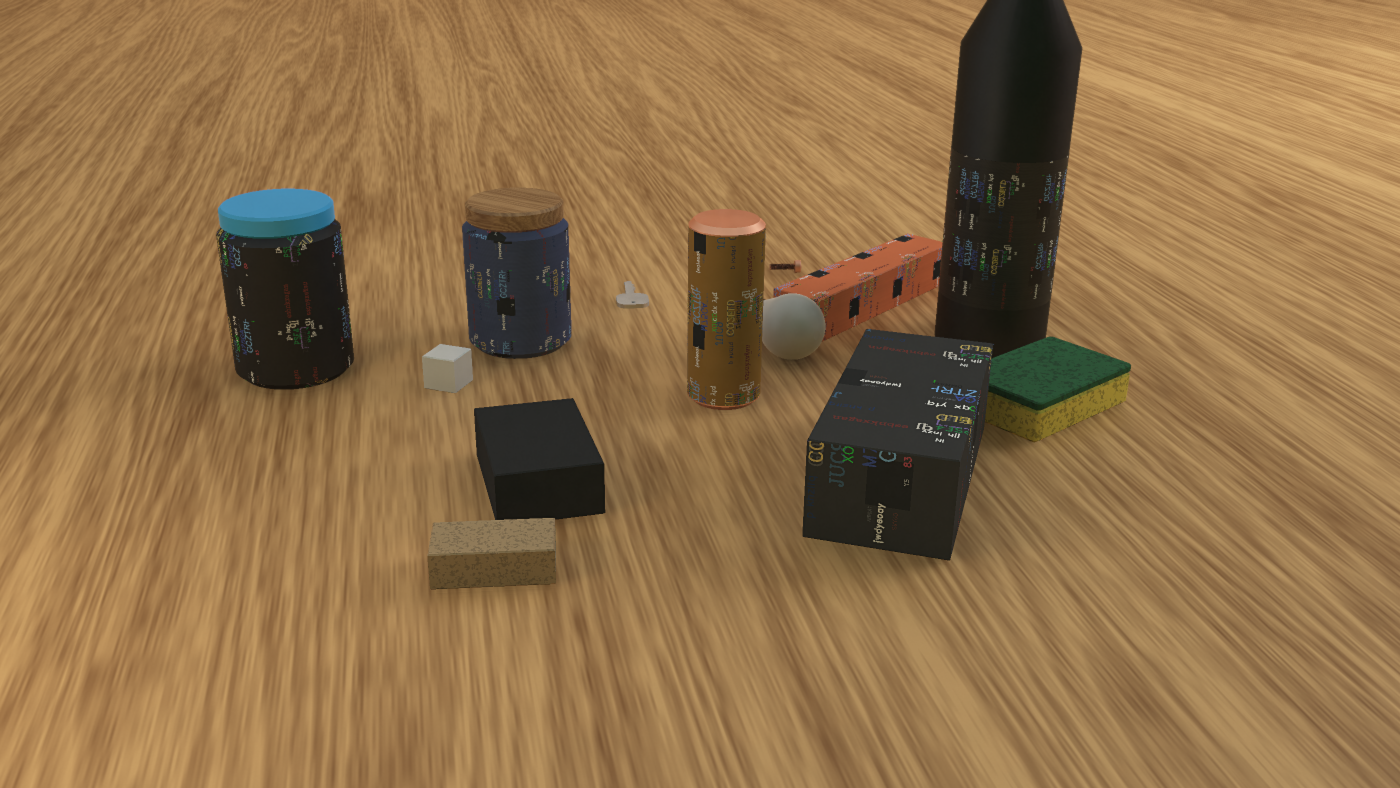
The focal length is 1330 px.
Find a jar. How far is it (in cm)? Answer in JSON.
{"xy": [285, 288], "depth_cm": 93.3}
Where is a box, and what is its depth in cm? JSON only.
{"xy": [898, 444], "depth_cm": 75.3}
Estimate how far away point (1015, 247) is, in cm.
100.2
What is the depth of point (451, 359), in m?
0.96
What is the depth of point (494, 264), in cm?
99.2
